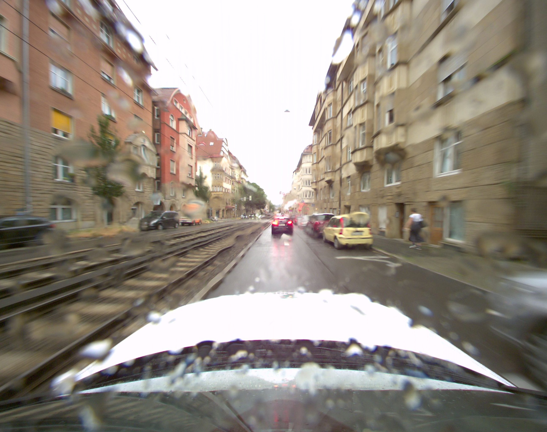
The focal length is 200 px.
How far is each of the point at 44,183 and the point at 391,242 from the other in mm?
22374

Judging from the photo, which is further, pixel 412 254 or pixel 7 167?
pixel 7 167

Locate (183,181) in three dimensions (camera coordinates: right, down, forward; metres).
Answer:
(-15.17, -5.35, 33.02)

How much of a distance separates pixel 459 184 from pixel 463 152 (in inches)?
45.4

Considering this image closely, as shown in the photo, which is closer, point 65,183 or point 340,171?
point 65,183

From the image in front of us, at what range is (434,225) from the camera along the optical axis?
9.39 m

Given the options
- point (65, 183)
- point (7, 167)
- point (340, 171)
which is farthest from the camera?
point (340, 171)

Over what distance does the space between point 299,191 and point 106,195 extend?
5582 cm

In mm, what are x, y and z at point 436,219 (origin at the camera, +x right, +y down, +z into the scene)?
(7161, 194, 9220)

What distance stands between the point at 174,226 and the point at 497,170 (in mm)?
24469

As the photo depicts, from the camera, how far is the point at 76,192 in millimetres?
16242

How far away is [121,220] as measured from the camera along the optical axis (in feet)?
68.8

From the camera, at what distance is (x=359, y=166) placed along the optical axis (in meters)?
17.3

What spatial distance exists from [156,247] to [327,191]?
2353cm

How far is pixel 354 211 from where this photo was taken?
60.8 feet

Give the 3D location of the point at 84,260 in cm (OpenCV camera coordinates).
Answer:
(-666, 156, 708)

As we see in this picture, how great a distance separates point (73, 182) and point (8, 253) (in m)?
10.5

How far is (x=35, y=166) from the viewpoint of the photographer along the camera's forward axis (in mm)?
13503

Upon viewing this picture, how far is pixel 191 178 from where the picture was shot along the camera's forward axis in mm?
35161

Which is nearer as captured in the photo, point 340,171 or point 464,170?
point 464,170

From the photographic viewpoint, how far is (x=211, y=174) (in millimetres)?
55766

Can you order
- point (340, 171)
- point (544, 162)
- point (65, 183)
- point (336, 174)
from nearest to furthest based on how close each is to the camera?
point (544, 162), point (65, 183), point (340, 171), point (336, 174)

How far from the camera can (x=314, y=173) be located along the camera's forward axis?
38144 millimetres
